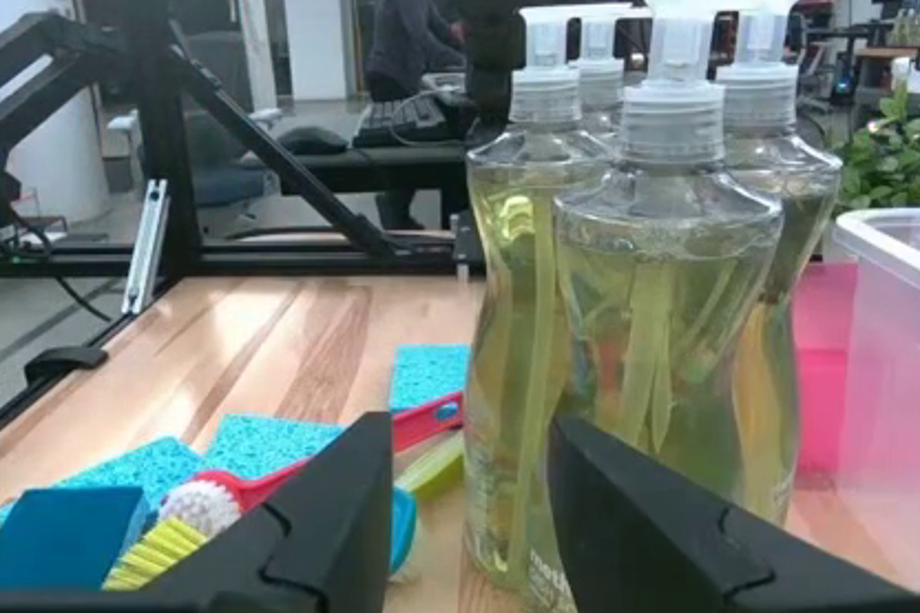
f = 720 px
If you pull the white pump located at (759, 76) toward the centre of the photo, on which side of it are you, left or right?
left
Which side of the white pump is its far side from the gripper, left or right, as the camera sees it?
right
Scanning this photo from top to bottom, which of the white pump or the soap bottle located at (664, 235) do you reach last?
the soap bottle
